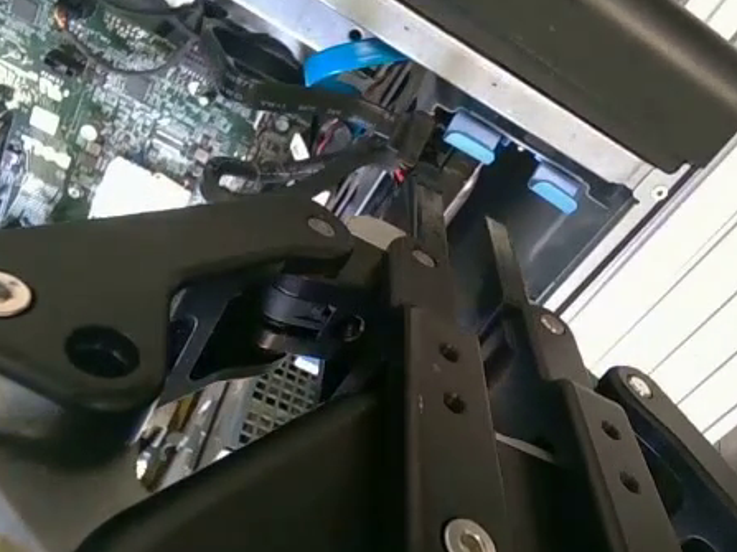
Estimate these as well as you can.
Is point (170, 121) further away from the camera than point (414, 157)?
Yes.

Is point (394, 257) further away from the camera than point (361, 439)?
Yes.

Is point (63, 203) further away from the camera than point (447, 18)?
Yes.

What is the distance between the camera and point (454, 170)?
Around 21.0 cm.

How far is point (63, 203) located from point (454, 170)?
Approximately 27.1 cm.

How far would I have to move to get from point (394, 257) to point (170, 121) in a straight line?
They're about 26.8 cm apart.

